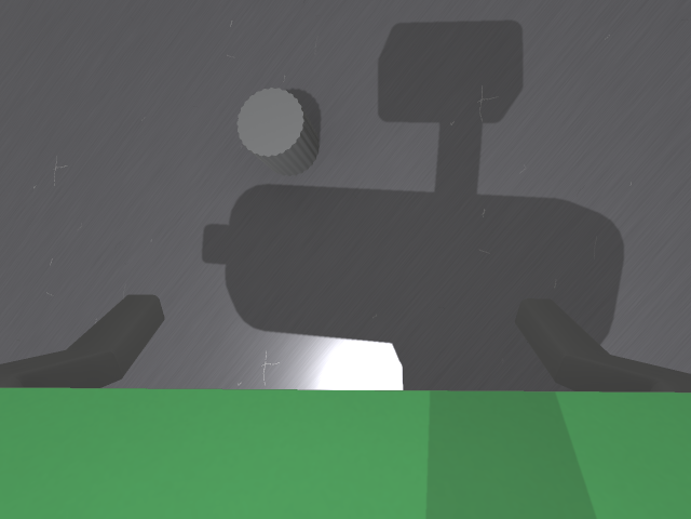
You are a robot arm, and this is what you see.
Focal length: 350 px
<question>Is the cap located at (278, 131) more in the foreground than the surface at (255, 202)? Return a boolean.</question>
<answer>True</answer>
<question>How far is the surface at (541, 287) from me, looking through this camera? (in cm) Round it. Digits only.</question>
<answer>16</answer>
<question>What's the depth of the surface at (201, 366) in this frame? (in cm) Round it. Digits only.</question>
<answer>18</answer>
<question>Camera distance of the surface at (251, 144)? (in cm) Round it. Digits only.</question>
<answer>15</answer>
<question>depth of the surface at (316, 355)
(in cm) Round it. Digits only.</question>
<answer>17</answer>
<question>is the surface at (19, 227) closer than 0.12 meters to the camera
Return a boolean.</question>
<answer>False</answer>
